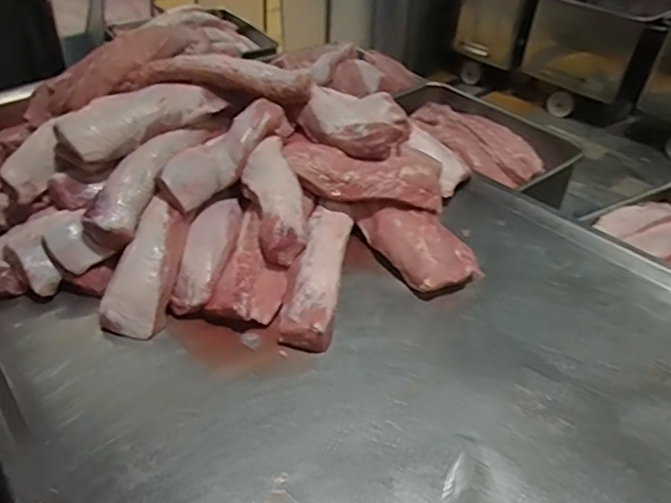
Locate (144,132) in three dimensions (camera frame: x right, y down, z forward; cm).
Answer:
(-38.2, -23.8, 106.1)

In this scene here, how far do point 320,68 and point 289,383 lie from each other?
1640mm

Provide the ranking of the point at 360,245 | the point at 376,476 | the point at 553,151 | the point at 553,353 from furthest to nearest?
the point at 553,151 > the point at 360,245 > the point at 553,353 > the point at 376,476

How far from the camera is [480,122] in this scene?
1.808 m

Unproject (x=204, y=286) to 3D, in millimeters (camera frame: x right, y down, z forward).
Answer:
(-238, 63, 964)

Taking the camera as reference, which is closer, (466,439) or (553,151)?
(466,439)

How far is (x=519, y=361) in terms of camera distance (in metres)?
0.932

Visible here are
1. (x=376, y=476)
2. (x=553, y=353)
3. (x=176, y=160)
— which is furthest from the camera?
(x=176, y=160)

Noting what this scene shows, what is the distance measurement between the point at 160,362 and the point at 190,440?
0.526 feet

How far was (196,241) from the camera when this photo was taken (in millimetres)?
1006

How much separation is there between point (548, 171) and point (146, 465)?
4.529 ft

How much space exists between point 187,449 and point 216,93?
2.408 feet

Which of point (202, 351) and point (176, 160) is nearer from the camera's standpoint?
point (202, 351)

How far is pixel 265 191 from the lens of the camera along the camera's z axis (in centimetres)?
105.8

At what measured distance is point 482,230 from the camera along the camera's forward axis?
3.981ft

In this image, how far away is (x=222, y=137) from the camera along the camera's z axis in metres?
1.169

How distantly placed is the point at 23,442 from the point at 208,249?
43.0 cm

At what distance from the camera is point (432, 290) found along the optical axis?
3.358 feet

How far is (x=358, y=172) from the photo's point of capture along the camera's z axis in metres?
1.142

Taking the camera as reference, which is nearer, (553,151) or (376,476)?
(376,476)

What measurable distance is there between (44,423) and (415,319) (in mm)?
628

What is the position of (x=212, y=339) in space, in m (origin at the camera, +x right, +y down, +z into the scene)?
(-0.215, 0.153, 0.931)

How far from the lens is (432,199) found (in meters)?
1.146
